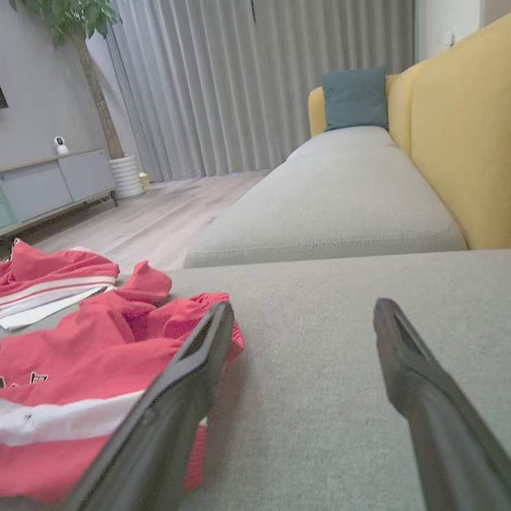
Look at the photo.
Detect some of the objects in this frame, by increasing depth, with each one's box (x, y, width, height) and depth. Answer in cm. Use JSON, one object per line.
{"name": "dark teal cushion", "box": [322, 67, 66, 64], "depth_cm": 250.4}
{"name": "gray curtain", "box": [109, 0, 305, 181], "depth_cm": 351.4}

